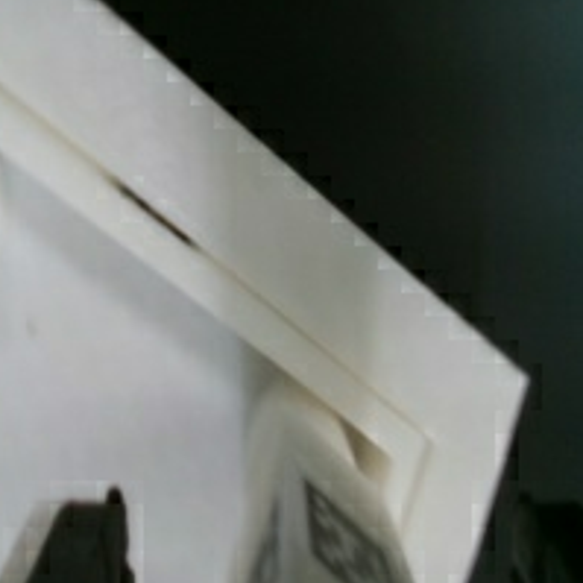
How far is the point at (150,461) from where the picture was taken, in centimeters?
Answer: about 14.6cm
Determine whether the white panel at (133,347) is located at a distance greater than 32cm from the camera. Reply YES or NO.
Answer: NO
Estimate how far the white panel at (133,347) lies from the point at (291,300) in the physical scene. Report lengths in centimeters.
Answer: about 5.4cm
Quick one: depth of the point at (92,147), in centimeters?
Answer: about 11.3cm
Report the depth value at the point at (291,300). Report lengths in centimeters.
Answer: about 12.1cm
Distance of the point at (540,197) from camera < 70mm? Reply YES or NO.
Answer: NO
